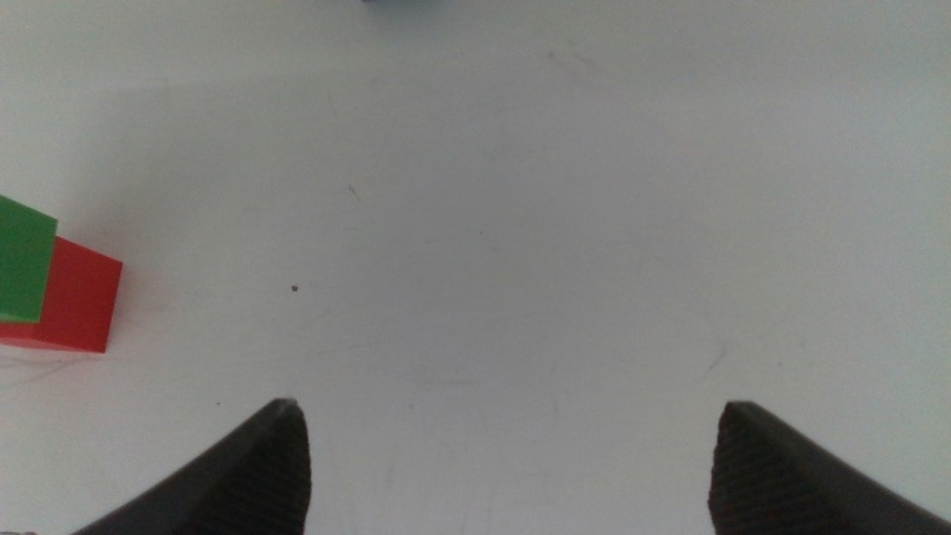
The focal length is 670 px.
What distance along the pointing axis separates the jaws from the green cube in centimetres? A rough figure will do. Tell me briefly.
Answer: Looks like 18 centimetres.
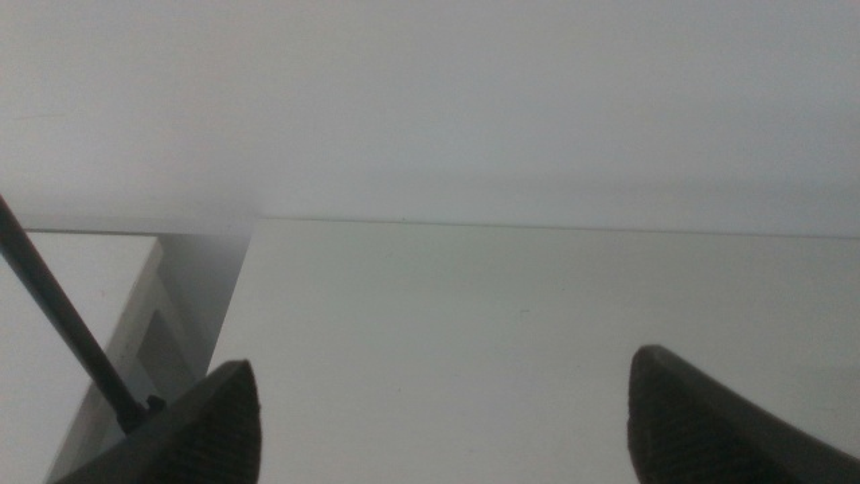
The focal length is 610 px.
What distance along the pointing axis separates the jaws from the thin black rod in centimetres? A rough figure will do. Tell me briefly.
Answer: Looks like 23 centimetres.
